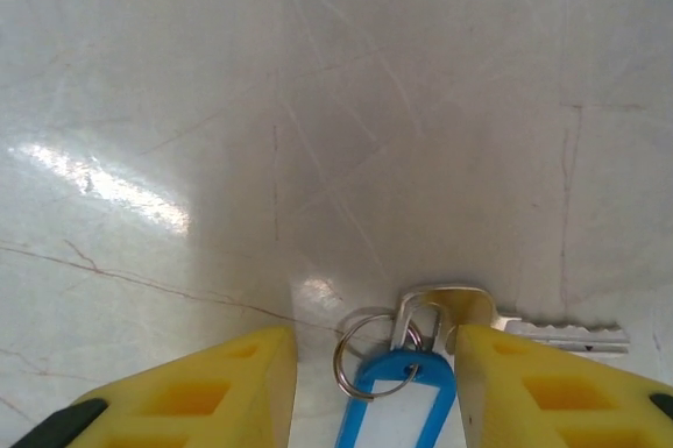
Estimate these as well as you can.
Tell me if the tool tip is pointed at the keys at (x=547, y=333) with no more than 2 centimeters of miss. Write 1 for yes and 0 for no.
Answer: 0
Tell me if the tool tip is pointed at the blue tag at (x=390, y=409) with no more than 1 centimeter of miss. Write 1 for yes and 0 for no.
Answer: 0
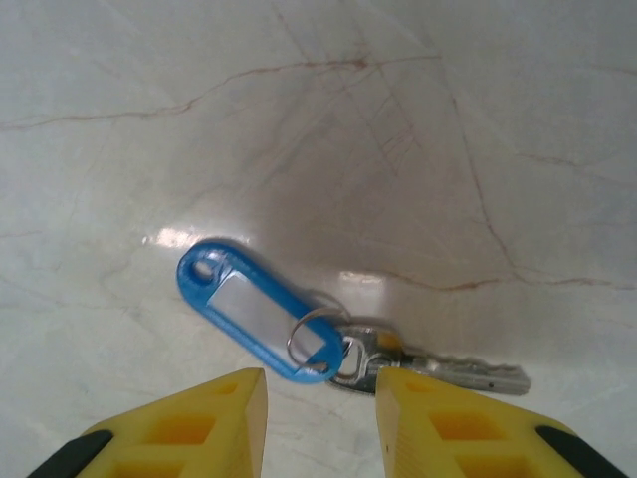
Tell me if the tool tip is pointed at the keys at (x=261, y=311) with no more than 0.8 centimeters of miss. Write 1 for yes and 0 for no.
Answer: 0
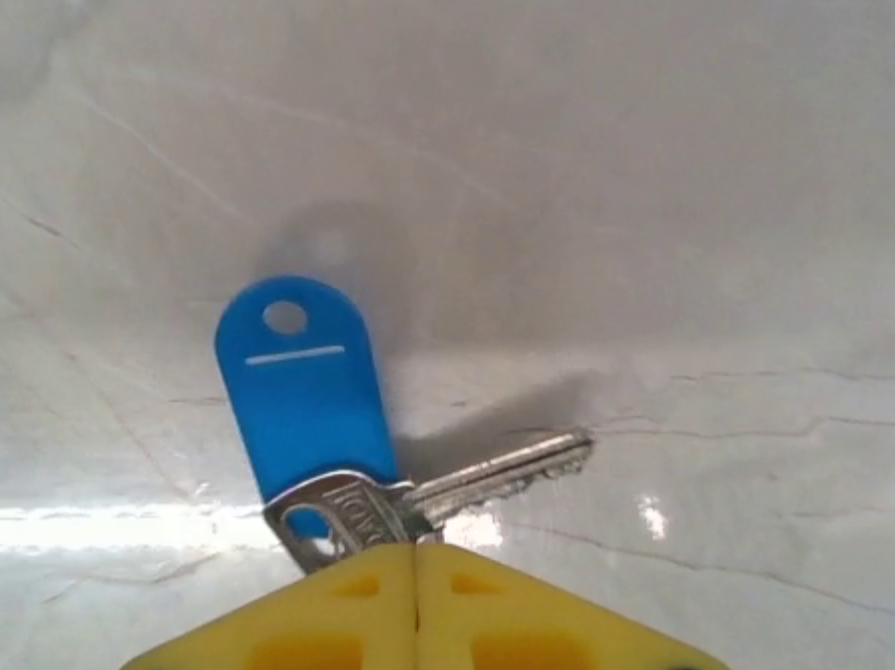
Tell me if the tool tip is pointed at the blue plastic tag at (x=297, y=389) with no more than 3 centimeters of miss. Write 1 for yes and 0 for no.
Answer: 1
